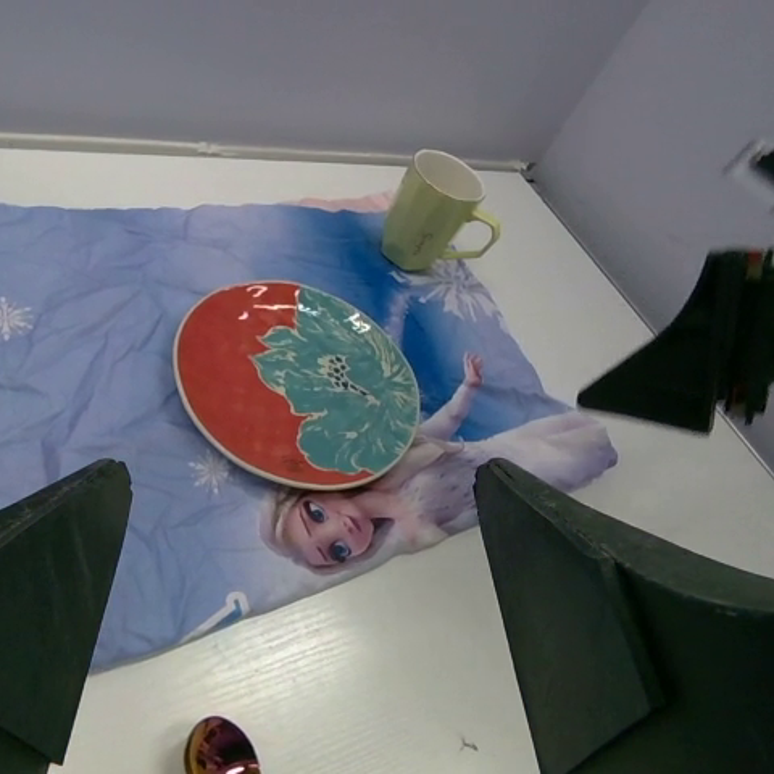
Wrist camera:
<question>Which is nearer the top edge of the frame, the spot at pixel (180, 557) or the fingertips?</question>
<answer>The fingertips are nearer the top of the frame than the spot at pixel (180, 557).</answer>
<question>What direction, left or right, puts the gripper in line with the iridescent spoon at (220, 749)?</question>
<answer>Left, no doubt.</answer>
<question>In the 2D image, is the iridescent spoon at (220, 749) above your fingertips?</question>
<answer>No.</answer>
